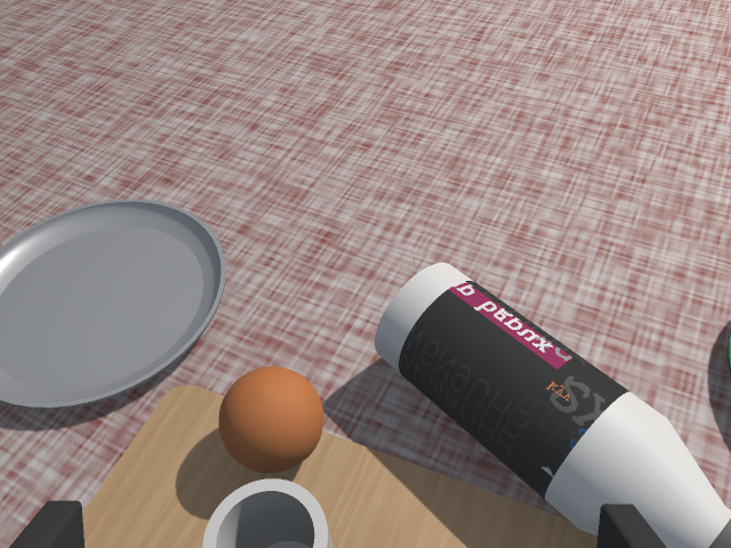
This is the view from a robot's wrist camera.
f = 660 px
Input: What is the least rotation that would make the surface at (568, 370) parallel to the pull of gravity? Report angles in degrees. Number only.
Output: 76
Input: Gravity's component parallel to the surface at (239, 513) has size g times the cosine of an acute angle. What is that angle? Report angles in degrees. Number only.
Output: 0
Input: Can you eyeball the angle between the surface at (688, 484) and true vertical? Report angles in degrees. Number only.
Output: 66
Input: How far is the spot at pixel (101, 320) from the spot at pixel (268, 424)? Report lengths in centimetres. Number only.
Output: 13.6
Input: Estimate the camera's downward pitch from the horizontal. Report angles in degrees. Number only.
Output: 48
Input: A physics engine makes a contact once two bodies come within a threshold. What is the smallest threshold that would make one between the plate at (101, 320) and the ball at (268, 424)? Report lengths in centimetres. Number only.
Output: 4.4
